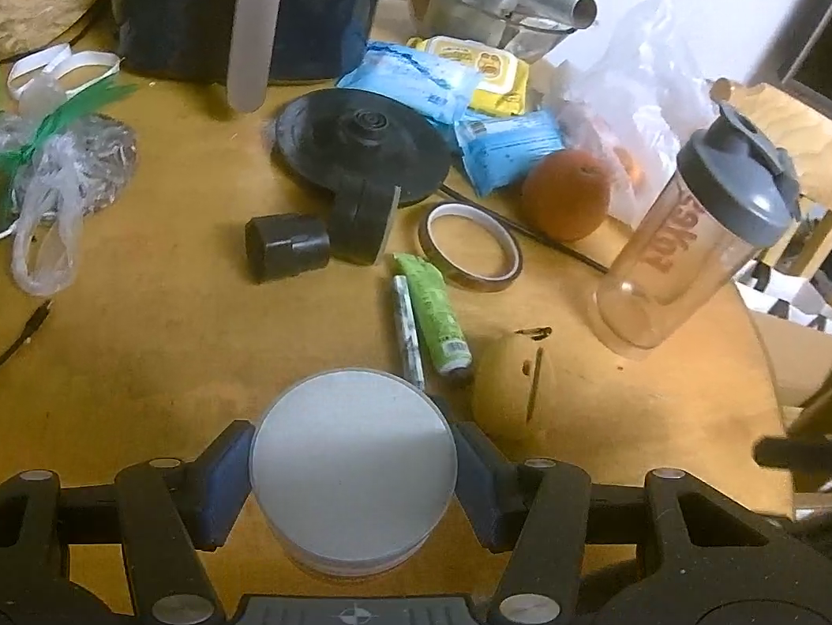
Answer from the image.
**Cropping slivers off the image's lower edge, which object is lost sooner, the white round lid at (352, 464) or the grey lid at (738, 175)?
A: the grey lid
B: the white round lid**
B

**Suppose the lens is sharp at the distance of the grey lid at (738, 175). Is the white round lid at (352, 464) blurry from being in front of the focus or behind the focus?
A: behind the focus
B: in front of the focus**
B

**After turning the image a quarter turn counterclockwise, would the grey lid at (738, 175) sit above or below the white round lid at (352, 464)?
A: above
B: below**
A

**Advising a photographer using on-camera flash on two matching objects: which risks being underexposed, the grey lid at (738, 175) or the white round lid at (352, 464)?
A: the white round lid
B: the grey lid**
B

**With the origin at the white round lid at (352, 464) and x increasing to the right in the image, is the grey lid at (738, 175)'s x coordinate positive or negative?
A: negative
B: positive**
B

